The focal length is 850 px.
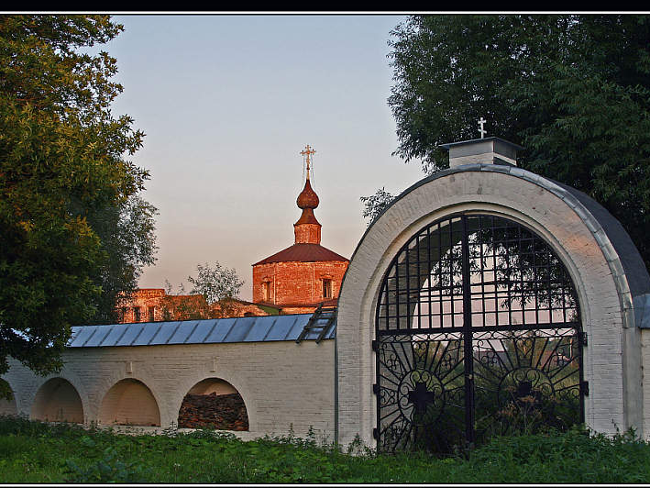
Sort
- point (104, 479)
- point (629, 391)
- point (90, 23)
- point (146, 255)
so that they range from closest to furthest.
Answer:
point (104, 479), point (629, 391), point (90, 23), point (146, 255)

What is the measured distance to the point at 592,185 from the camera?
18.0 metres

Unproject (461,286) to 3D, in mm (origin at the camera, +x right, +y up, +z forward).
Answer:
(2023, -632, 12650)

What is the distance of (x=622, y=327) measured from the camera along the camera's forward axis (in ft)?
36.3

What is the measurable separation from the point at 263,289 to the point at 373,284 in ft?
126

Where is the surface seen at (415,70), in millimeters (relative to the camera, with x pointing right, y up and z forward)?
(2200, 4212, 20729)

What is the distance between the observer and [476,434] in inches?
481

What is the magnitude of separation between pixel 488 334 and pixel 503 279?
77.0 inches

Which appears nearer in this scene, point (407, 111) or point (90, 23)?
point (90, 23)

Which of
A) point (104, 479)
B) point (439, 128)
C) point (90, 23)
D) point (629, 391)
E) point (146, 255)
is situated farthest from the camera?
point (146, 255)

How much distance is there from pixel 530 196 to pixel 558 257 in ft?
3.05

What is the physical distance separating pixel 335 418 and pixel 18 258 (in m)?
5.41

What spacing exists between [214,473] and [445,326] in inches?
169

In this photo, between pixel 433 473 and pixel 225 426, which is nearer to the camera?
pixel 433 473

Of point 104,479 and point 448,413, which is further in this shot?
point 448,413

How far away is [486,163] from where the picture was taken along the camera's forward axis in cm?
1252

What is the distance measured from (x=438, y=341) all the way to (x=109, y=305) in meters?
18.0

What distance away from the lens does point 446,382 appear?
43.2 feet

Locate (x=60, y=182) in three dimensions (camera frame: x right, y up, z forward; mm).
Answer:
(-3805, 889, 12198)

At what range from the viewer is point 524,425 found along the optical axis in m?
11.7

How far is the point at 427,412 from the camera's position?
12.8 m

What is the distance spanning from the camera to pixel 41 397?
58.9 feet

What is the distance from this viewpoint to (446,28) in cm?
2002
